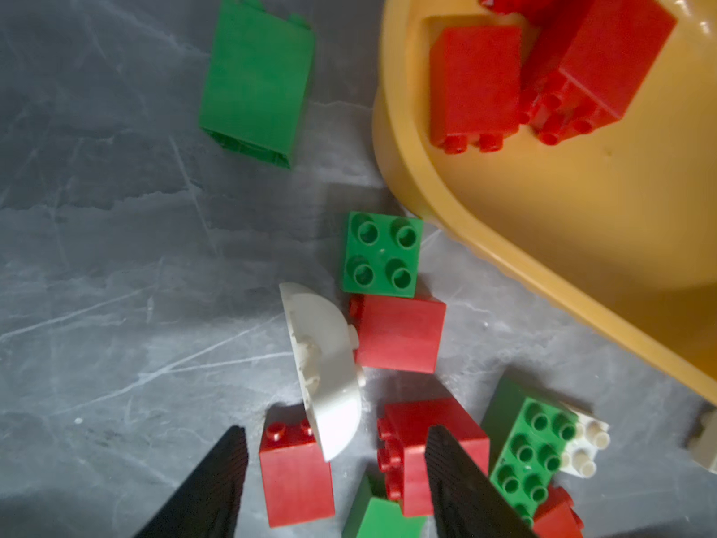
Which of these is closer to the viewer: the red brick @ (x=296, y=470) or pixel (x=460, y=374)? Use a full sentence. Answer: In this photo, of the red brick @ (x=296, y=470) and pixel (x=460, y=374), the one closer to the camera is the red brick @ (x=296, y=470).
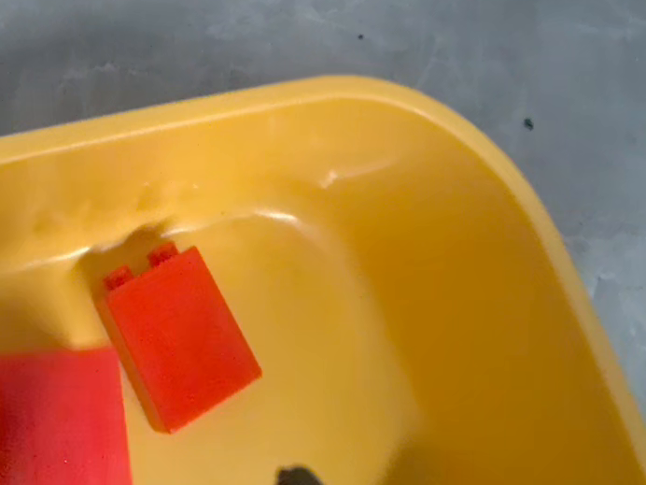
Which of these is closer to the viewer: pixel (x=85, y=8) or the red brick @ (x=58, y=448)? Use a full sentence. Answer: In this photo, of pixel (x=85, y=8) and the red brick @ (x=58, y=448), the one closer to the camera is the red brick @ (x=58, y=448).
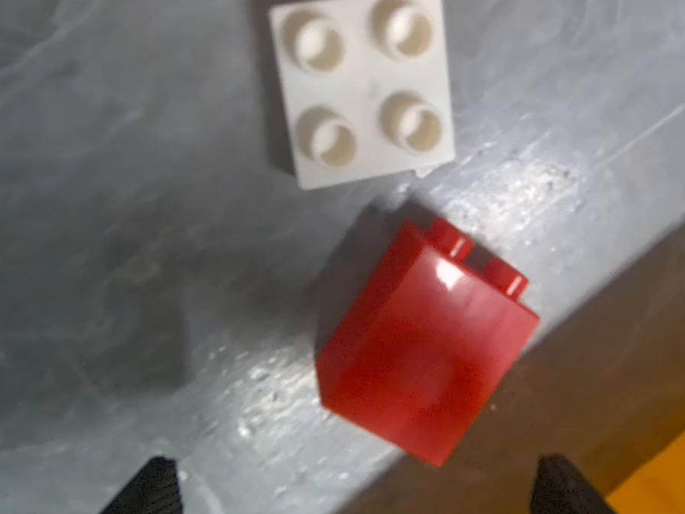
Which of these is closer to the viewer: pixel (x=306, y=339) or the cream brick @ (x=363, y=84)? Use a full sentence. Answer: In this photo, of pixel (x=306, y=339) and the cream brick @ (x=363, y=84), the one closer to the camera is the cream brick @ (x=363, y=84).
